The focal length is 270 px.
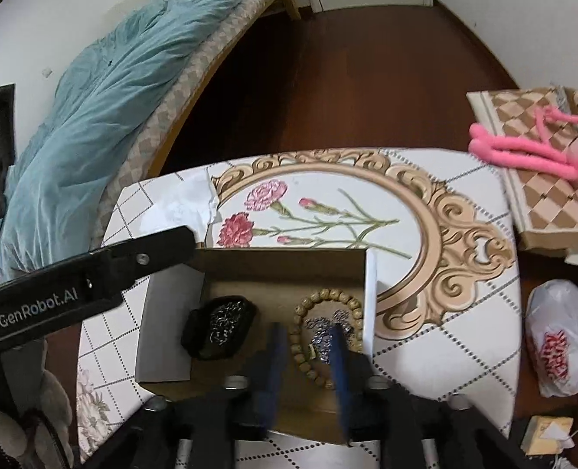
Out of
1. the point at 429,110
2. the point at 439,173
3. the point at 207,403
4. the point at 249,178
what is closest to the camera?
the point at 207,403

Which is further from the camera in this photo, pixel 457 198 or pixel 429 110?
pixel 429 110

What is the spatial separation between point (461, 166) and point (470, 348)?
0.586 ft

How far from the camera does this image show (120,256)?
9.9 centimetres

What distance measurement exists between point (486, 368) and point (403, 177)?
0.194m

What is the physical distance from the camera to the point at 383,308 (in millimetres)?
203

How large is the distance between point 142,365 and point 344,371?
181mm

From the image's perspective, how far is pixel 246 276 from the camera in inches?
9.77

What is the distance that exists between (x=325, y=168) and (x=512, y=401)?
0.959 ft

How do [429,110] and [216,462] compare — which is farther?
[429,110]

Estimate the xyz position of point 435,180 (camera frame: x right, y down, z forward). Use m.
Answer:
(0.143, -0.057, 0.233)

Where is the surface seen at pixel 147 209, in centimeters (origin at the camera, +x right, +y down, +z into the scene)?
(-21.4, -4.2, 36.4)

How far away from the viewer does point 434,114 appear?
2.659ft

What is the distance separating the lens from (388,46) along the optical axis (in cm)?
108.3

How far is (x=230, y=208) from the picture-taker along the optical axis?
30.2cm

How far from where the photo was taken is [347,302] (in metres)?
0.207

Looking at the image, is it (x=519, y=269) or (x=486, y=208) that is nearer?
(x=486, y=208)

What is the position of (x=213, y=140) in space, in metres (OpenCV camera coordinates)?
(-0.338, -0.423, 1.115)

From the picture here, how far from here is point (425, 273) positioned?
20.2 centimetres

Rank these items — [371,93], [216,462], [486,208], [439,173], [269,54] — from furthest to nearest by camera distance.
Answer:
[269,54], [371,93], [439,173], [486,208], [216,462]

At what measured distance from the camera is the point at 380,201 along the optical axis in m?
0.244

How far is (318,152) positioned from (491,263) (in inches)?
8.37

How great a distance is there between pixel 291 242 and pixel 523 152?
0.590 metres
